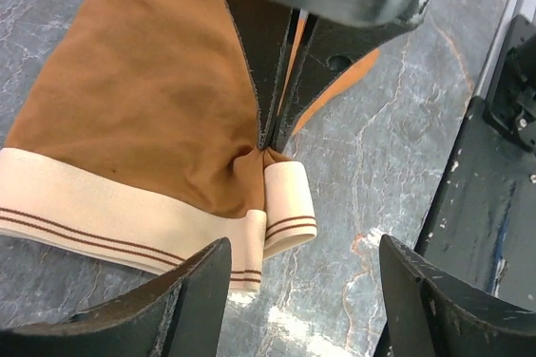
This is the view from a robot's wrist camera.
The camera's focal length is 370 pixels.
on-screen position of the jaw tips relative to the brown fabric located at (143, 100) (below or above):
Below.
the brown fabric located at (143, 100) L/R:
Left.
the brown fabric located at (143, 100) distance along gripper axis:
86 millimetres.
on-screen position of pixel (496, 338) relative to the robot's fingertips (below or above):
Below.
